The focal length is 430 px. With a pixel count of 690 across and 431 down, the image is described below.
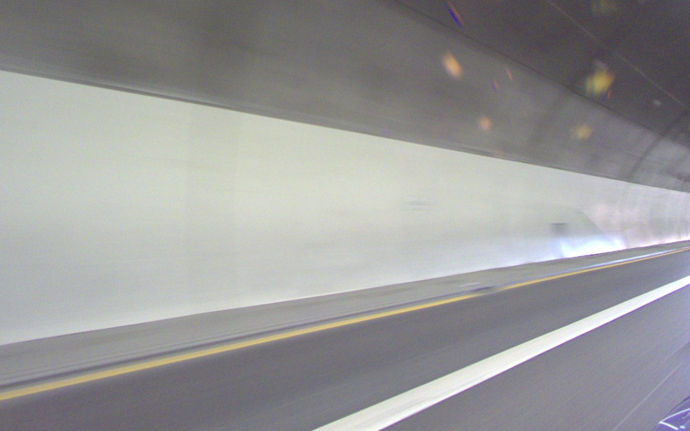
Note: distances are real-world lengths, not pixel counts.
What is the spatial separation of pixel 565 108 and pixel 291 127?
9284mm

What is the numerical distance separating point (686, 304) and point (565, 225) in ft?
27.4

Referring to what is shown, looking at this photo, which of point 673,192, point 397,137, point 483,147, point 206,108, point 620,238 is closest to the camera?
point 206,108

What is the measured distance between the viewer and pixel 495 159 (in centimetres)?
1187

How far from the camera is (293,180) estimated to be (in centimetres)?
756

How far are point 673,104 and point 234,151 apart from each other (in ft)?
58.9

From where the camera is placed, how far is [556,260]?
13.8 metres

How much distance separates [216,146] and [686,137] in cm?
2347

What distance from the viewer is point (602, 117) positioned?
1448cm

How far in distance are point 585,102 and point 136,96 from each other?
1265 cm

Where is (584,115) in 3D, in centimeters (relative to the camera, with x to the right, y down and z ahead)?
(748, -302, 1365)

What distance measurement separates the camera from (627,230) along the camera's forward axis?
791 inches

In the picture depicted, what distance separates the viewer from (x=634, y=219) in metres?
20.9

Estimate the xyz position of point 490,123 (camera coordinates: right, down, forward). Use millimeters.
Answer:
(3653, -2256, 10925)

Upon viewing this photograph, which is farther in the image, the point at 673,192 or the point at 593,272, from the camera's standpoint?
the point at 673,192

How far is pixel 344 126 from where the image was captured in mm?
7980

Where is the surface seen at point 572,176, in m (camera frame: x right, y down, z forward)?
(8.07, -1.35, 15.47)

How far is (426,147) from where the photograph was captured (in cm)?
976

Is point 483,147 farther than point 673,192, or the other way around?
point 673,192

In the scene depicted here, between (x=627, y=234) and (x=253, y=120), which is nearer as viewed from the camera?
(x=253, y=120)

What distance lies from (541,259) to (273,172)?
10.1 metres

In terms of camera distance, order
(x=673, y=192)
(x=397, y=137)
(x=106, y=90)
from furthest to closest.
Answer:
(x=673, y=192) > (x=397, y=137) > (x=106, y=90)

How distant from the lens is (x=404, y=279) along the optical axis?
9290 millimetres
